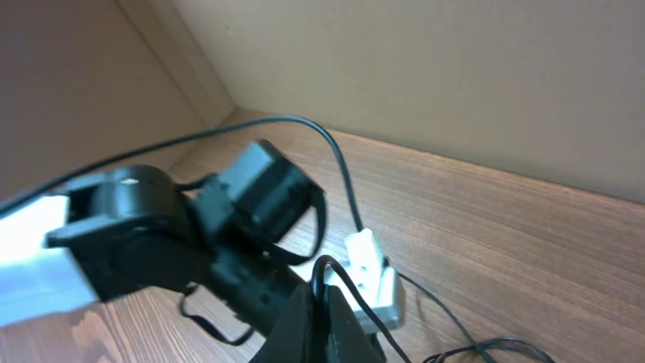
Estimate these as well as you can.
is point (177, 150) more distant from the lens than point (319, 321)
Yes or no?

Yes

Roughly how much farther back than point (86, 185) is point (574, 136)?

209 mm

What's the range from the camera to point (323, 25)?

548 mm

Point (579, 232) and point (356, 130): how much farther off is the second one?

298 mm

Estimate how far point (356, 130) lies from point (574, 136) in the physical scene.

394 mm

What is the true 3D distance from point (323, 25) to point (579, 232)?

483 mm

